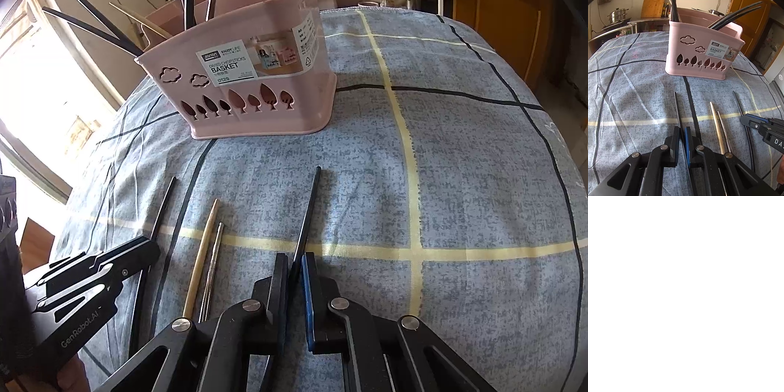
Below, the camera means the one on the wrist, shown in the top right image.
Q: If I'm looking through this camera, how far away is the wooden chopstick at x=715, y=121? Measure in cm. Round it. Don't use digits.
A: fourteen centimetres
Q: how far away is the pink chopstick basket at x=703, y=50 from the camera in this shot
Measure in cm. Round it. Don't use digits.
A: fifteen centimetres
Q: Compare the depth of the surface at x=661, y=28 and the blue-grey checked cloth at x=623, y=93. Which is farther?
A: the surface at x=661, y=28
